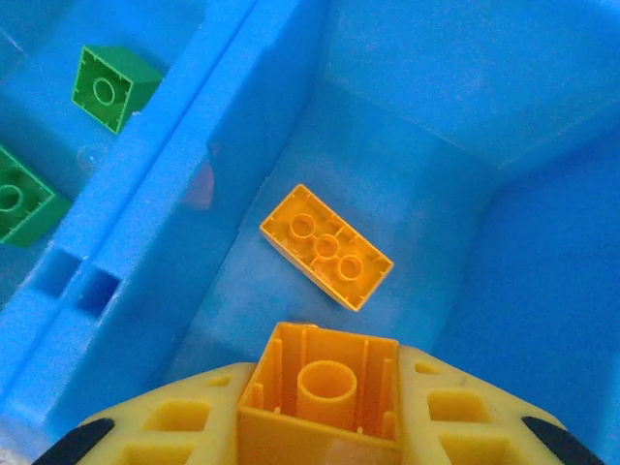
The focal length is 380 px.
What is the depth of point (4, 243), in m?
0.172
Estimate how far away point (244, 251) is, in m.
0.205
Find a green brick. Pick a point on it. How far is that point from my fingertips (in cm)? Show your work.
Where the fingertips would meet: pixel (315, 376), depth: about 9.3 cm
Green brick: pixel (117, 82), depth: about 19.7 cm
Forward = object depth - fingertip depth = 19.7 - 9.3 = 10.4 cm
Right of the fingertips: about -10.3 cm
Down from the fingertips: about -11.4 cm
Distance = sqrt(forward^2 + right^2 + down^2) = sqrt(10.4^2 + (-10.3)^2 + (-11.4)^2) = 18.6 cm
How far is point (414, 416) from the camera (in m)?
0.063
